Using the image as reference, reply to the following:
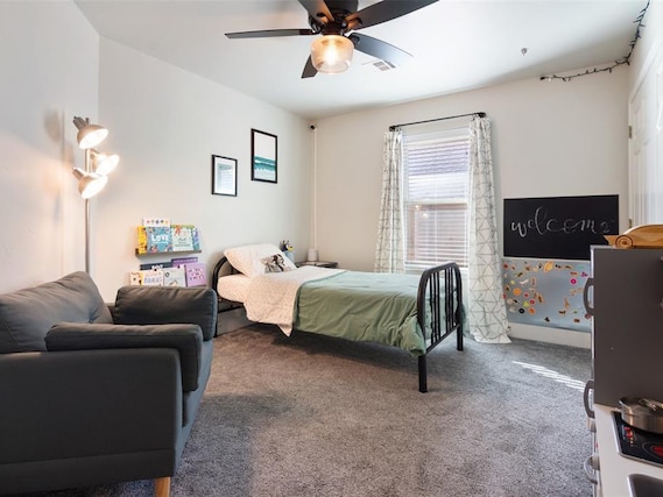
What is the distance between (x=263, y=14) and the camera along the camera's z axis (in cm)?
248

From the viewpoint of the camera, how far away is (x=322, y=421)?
2036mm

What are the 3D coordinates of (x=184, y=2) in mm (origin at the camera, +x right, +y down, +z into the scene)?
(-979, -1636, 2336)

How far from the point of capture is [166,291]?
2.13 meters

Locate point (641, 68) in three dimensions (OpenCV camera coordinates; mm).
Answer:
(2250, -1312, 2614)

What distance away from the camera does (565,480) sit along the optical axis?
160cm

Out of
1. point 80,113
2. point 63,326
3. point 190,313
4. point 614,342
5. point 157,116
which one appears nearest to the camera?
point 614,342

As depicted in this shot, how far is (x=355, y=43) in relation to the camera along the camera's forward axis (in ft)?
7.61

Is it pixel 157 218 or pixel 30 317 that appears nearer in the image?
pixel 30 317

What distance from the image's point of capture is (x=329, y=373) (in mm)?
2730

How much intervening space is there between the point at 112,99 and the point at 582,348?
4.66 meters

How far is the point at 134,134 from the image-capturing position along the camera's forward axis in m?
3.01

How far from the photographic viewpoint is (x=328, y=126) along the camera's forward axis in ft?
16.0

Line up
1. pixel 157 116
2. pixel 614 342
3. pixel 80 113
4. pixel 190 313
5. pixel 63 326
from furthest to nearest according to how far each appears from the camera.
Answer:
pixel 157 116 → pixel 80 113 → pixel 190 313 → pixel 63 326 → pixel 614 342

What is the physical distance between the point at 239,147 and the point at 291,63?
3.82ft

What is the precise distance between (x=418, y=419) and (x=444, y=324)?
3.59ft

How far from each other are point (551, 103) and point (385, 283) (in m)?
2.42

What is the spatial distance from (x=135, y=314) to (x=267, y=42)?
7.46ft

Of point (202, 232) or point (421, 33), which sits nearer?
point (421, 33)

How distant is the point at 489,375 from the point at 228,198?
9.93 feet

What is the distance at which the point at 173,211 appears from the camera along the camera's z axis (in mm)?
3335

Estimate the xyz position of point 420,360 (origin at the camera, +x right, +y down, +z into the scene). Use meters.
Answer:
(0.60, 0.77, 2.43)
